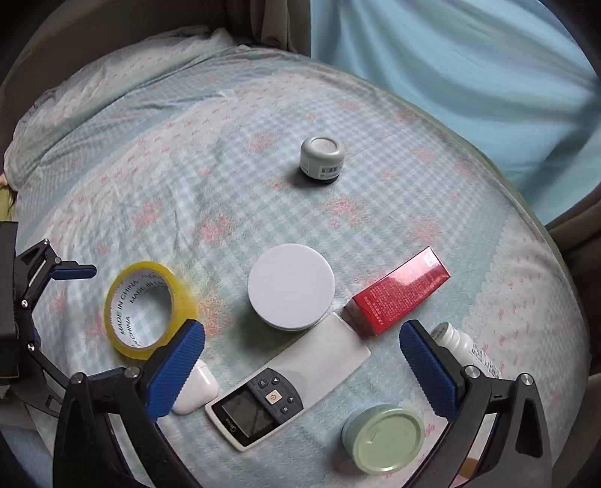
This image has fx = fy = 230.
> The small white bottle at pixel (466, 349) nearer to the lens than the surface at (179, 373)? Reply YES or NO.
NO
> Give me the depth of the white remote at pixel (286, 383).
approximately 175 millimeters
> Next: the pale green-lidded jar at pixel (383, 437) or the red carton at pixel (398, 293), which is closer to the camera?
the pale green-lidded jar
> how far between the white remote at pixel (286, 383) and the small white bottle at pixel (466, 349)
approximately 168 millimeters
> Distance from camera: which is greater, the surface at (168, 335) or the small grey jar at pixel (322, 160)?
the small grey jar at pixel (322, 160)
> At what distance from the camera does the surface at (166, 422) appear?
approximately 149 millimeters
